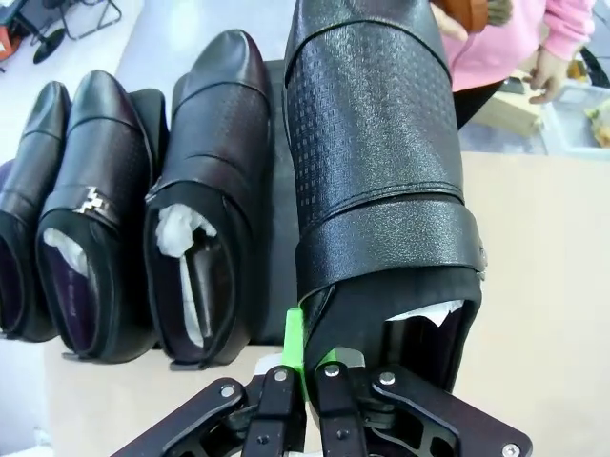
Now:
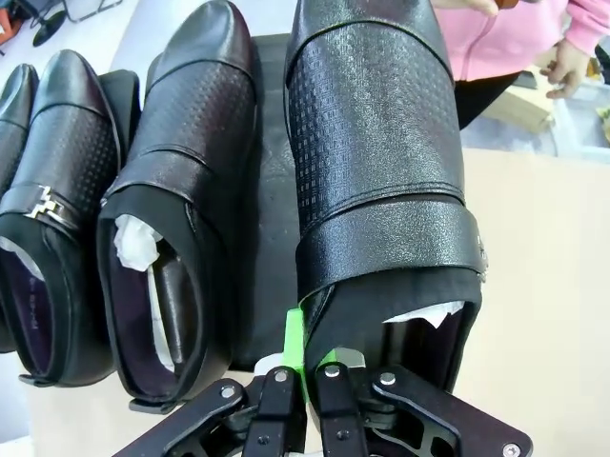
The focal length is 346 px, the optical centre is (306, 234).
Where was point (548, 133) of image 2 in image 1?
[538, 136]
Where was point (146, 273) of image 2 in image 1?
[178, 261]
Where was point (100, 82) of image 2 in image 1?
[131, 99]
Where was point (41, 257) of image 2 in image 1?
[89, 247]
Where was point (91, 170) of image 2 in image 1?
[128, 174]
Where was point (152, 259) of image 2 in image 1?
[187, 246]
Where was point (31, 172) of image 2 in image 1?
[75, 176]
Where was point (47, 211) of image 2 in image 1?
[94, 208]
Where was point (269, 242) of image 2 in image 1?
[282, 233]
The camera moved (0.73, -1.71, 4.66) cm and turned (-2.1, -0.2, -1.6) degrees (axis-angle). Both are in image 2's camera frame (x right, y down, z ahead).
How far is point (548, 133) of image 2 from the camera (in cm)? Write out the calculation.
Match in image 1: (538, 136)
Lens distortion: too large to triangulate
Depth ≈ 115.4 cm
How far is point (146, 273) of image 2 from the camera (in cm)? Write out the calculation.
Match in image 1: (178, 261)
Lens distortion: too large to triangulate
Depth ≈ 20.0 cm
